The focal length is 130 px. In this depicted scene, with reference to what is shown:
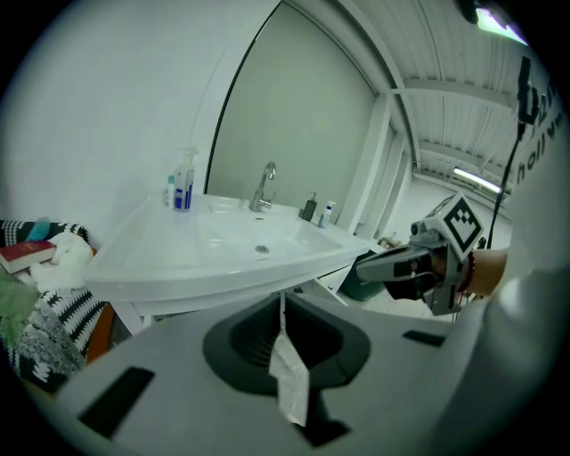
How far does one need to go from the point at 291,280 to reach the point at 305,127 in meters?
1.06

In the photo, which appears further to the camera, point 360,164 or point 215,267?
point 360,164

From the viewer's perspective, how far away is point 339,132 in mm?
1077

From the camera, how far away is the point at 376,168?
1413 millimetres

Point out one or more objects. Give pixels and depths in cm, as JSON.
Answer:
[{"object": "basin", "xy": [240, 246], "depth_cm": 57.6}]

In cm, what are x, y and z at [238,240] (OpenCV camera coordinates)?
(-20.9, 5.7, 59.4)

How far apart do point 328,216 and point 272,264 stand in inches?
23.16

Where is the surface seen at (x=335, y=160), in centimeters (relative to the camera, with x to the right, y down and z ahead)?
(50.9, -66.4, 120.6)

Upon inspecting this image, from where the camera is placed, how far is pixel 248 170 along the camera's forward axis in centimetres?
82.4

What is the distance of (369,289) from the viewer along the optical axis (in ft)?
4.14

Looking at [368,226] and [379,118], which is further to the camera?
[368,226]

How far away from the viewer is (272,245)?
27.05 inches

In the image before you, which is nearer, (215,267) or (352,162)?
(215,267)

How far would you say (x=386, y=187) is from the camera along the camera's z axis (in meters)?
1.95

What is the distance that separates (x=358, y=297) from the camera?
51.43 inches

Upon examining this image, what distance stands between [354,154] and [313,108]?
0.76 m

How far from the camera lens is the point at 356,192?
4.913 feet

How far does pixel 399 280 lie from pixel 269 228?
61.7cm
